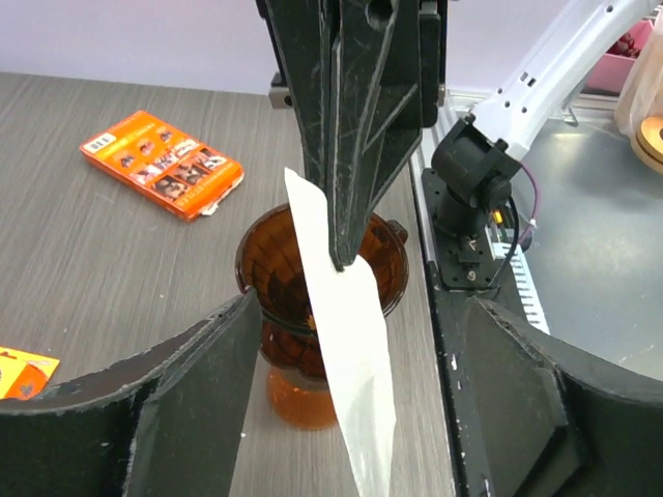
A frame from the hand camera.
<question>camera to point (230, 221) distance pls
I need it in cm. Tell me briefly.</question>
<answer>The camera is 56 centimetres from point (230, 221).</answer>
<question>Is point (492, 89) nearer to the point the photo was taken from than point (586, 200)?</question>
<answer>Nope.</answer>
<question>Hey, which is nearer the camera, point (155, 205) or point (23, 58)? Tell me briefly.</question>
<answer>The nearer one is point (155, 205).</answer>
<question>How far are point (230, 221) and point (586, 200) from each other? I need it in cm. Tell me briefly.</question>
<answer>Straight line: 50 centimetres.</answer>
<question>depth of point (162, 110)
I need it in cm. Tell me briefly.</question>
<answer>Depth: 68 centimetres.</answer>
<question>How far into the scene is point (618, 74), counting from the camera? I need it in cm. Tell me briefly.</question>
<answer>77 centimetres from the camera.</answer>
